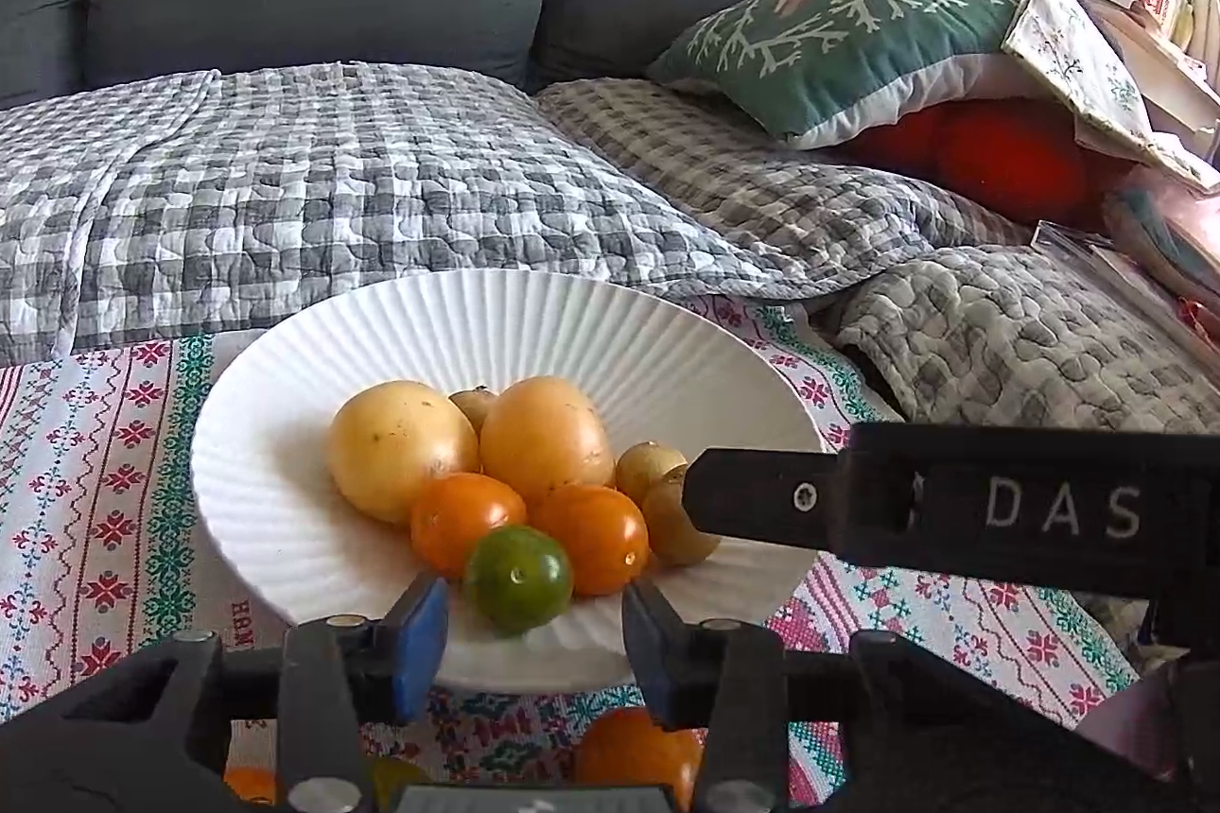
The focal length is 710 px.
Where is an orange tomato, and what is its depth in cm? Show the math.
Pixel: (462, 507)
Edge pixels: (417, 553), (499, 482)
Size in the image = √((499 - 417)² + (553 - 482)²) = 108 px
Real size ≈ 3.1 cm
Depth = focal length × real size / size in the image = 710 × 3.1 / 108 = 20.4 cm
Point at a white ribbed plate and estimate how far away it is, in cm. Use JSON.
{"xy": [668, 378], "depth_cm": 28.2}
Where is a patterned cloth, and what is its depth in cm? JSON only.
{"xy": [0, 532], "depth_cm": 20.4}
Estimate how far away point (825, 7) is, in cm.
44.4
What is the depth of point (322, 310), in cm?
28.0
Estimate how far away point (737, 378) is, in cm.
26.9
